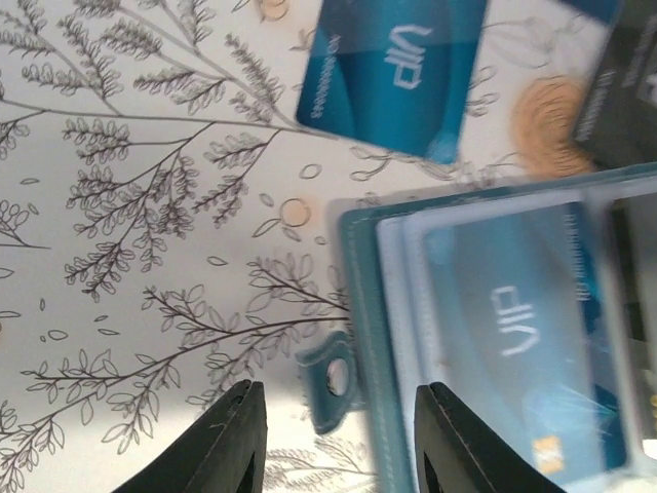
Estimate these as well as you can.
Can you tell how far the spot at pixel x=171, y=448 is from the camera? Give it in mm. 64 millimetres.
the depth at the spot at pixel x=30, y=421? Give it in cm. Around 12.8 centimetres.
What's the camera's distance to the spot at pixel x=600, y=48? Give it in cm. About 15.2 centimetres.
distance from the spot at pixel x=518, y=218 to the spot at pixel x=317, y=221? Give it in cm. Approximately 6.2 centimetres.
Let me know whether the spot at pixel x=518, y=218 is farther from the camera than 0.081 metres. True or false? True
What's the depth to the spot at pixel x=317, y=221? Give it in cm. About 13.9 centimetres from the camera.
